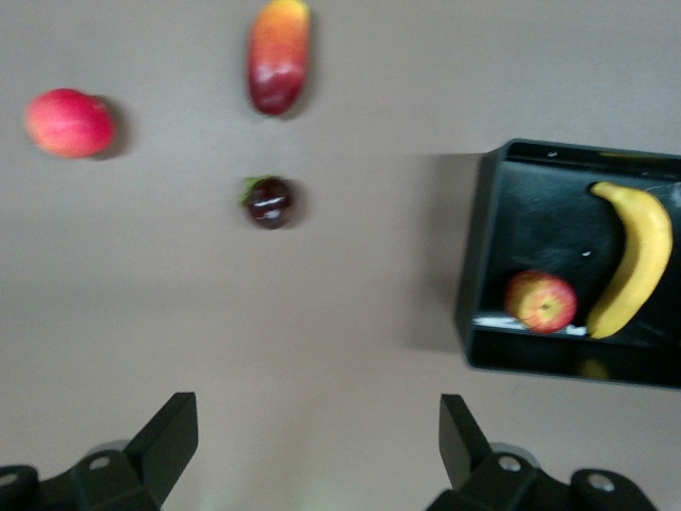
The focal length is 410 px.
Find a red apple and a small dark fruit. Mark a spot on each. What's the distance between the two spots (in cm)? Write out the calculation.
Red apple: pixel (540, 298), depth ≈ 46.1 cm
Small dark fruit: pixel (268, 201), depth ≈ 46.0 cm
Gap across the image ≈ 32.3 cm
Depth gap = 46.1 - 46.0 = 0.1 cm
Total distance = √(gap across the image² + depth gap²) = √(32.3² + 0.1²) = 32.3 cm
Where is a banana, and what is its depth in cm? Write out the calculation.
Position in the image: (644, 217)
Edge pixels: (628, 322), (632, 189)
Size in the image = √((632 - 628)² + (322 - 189)²) = 133 px
Real size ≈ 15.8 cm
Depth = focal length · real size / size in the image = 410 · 15.8 / 133 = 48.7 cm
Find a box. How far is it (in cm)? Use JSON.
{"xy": [537, 217], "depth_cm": 50.5}
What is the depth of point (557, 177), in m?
0.494
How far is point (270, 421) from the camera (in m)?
0.582
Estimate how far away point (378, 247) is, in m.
0.521
